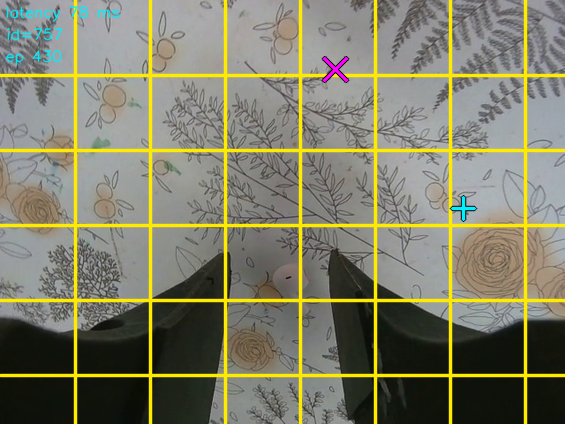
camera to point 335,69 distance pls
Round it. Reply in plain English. It's 16 cm away.
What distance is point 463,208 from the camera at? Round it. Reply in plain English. Maybe 17 cm.
